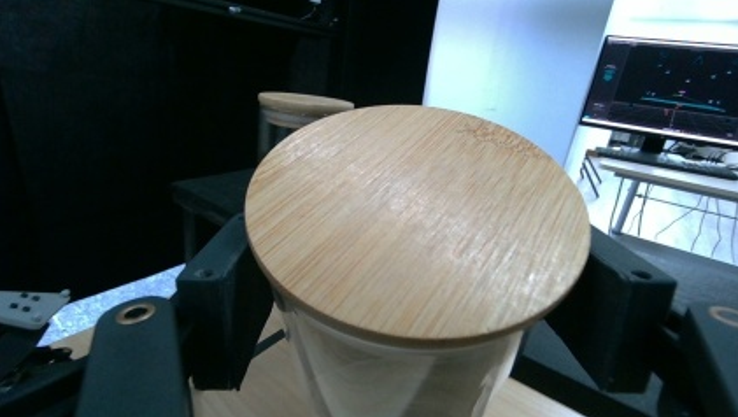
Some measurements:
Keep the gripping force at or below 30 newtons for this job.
Q1. Estimate, in the real 3D scene, the distance from the point at (x=177, y=116) to the jar at (x=411, y=261). Report lengths in centimetres. Roughly is fine.
A1. approximately 131 centimetres

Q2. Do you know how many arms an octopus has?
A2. Eight arms

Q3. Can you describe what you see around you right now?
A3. A clear container with a round lid is between my black gripper fingers, and a similar lidded container stands behind it. On the right, a monitor with a dark screen sits on a desk with cables hanging below. The left side of the background is mostly black, while the area behind on the right is bright and white.

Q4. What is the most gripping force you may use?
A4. 30 newtons

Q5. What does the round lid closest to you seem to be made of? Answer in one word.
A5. Wood

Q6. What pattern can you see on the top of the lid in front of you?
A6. It has fine, straight streaks of grain running across it.

